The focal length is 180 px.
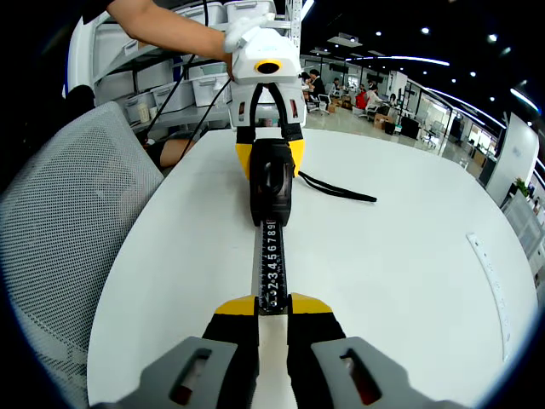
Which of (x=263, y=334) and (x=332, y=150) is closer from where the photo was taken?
(x=263, y=334)

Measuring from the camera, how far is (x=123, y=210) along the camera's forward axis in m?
0.21

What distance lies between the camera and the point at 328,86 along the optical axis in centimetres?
379.9

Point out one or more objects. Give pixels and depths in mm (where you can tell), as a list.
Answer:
- grey mesh chair (69, 214)
- black tape measure case (271, 182): 178 mm

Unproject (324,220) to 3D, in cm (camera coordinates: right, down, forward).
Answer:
(6.1, 1.2, 22.2)

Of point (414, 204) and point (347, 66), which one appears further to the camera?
point (347, 66)

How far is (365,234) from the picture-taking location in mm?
204

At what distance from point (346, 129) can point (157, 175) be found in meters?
3.55

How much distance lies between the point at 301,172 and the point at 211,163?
0.570 feet

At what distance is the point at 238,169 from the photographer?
30.6 cm

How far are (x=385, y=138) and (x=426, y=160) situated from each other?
3.37 metres

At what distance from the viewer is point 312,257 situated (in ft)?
0.59

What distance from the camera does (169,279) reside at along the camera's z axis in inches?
5.89

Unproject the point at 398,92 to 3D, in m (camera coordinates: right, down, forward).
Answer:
(3.516, -3.377, 3.388)

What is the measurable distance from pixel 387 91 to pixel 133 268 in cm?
648.0

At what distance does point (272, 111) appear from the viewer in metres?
0.89

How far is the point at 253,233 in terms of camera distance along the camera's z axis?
20.3 cm

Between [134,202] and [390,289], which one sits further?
[134,202]
